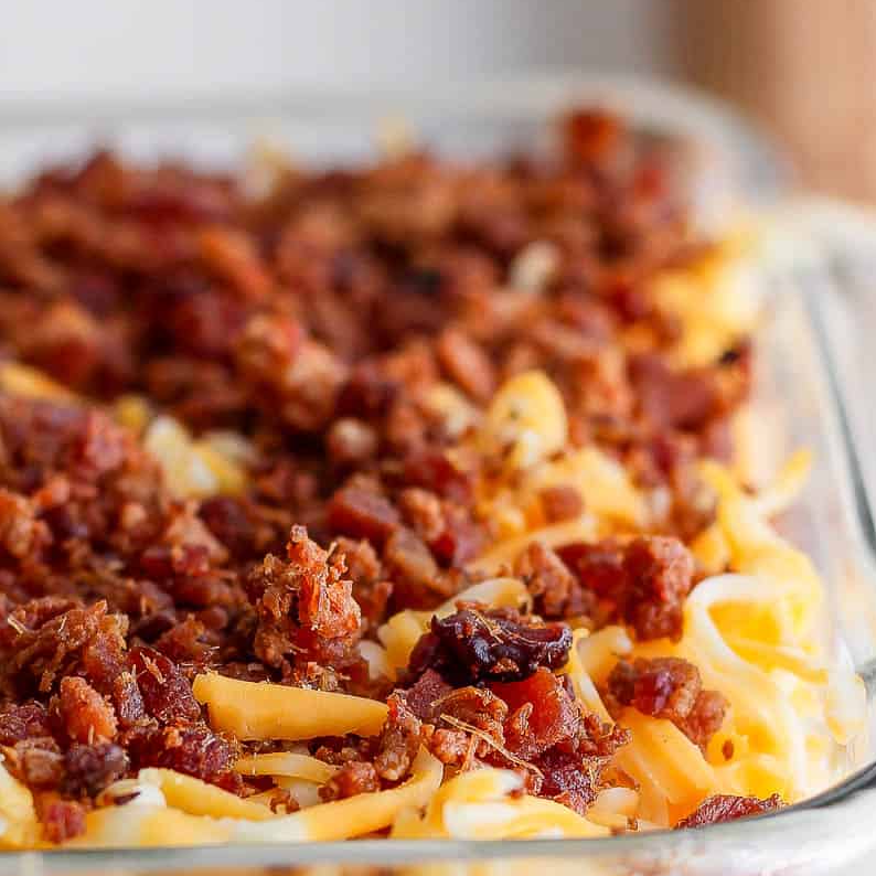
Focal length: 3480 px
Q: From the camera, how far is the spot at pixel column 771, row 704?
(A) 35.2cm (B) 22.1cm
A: A
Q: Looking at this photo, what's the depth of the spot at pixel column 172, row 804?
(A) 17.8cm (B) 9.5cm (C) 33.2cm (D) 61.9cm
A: C
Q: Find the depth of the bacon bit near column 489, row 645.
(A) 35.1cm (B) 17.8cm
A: A
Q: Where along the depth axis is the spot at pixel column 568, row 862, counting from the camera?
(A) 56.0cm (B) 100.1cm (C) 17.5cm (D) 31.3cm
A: D
